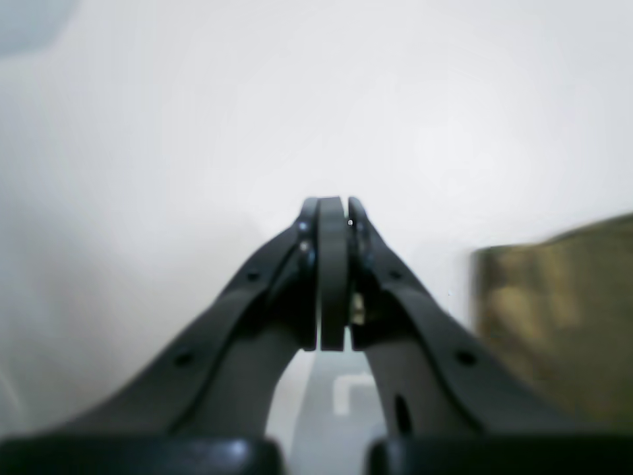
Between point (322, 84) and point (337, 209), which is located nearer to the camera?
point (337, 209)

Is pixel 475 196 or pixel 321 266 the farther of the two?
pixel 475 196

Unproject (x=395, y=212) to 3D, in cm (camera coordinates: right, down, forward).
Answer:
(3.3, -1.0, 15.1)

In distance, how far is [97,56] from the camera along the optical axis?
0.224 metres

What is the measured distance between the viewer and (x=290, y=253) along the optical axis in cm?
9.7

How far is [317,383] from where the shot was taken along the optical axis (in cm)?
15.7

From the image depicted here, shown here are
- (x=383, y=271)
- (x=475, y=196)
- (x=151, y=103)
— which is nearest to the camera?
(x=383, y=271)

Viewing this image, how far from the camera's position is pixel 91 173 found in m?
0.218

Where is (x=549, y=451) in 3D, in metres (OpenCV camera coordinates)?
(0.025, 0.023, 0.037)

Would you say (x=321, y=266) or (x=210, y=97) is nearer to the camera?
(x=321, y=266)

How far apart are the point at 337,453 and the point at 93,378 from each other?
145 millimetres

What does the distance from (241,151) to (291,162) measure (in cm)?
2.9

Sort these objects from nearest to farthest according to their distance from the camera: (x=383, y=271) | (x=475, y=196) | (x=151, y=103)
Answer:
(x=383, y=271)
(x=475, y=196)
(x=151, y=103)

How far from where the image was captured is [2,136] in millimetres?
256

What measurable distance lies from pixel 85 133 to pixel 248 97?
11.5cm

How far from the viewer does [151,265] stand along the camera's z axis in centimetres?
19.5

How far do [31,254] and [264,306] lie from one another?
0.230 meters

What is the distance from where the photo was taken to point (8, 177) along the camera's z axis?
250 millimetres

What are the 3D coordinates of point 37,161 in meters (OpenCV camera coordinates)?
(-0.182, -0.050, 0.239)

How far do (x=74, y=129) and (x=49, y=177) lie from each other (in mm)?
36

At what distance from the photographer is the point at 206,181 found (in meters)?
0.186

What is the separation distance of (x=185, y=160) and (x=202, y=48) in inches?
2.39

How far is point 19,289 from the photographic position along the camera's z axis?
23.6 centimetres
